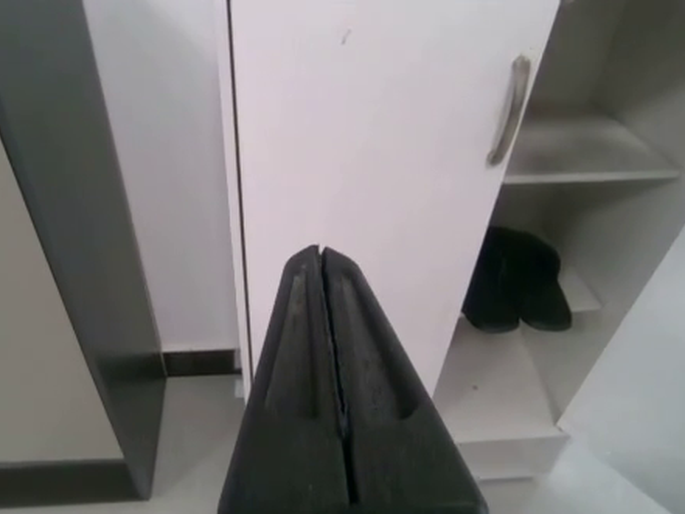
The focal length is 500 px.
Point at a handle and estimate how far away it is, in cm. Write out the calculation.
Position in the image: (521, 64)
Edge pixels: (497, 165), (525, 57)
Apparent size = √((525 - 497)² + (165 - 57)²) = 112 px
Actual size ≈ 10.4 cm
Distance from the camera = focal length · actual size / apparent size = 500 · 10.4 / 112 = 46.4 cm
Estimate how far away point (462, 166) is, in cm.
51.9
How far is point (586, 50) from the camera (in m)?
0.731
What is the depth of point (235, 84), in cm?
44.8
